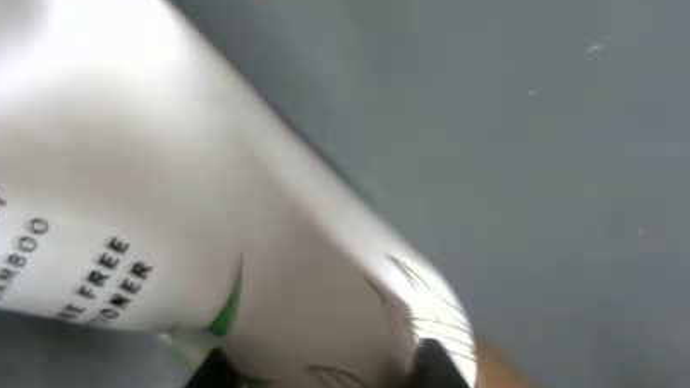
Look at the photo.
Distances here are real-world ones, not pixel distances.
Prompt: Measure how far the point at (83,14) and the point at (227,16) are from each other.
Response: roughly 3.3 cm

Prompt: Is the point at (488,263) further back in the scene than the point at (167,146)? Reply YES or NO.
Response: YES

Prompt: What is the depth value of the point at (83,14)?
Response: roughly 7.9 cm

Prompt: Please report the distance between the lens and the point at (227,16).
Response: roughly 10.8 cm

